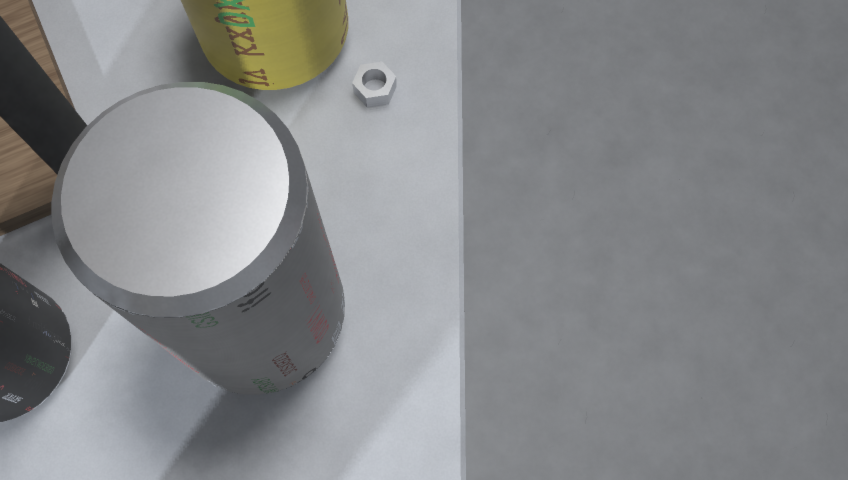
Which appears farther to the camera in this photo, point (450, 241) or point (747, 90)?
point (747, 90)

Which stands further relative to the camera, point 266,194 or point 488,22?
point 488,22

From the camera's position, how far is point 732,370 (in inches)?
49.66

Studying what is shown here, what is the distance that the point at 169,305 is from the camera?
212mm

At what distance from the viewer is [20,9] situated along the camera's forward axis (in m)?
0.371

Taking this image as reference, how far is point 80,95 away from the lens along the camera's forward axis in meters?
0.368

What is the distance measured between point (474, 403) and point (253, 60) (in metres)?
0.966

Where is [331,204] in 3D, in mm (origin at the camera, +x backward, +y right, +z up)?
(-351, -37, 14)

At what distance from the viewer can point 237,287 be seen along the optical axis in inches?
8.44

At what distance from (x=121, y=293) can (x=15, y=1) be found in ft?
0.729

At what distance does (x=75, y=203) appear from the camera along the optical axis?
219 mm

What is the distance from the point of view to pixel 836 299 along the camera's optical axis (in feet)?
4.257

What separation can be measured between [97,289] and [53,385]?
4.92 inches

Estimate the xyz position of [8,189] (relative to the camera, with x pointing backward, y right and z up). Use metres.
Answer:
(-0.343, -0.165, 0.020)

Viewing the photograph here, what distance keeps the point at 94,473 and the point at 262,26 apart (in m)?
0.174

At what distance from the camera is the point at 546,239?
52.37 inches

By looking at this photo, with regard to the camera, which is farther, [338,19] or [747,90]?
[747,90]
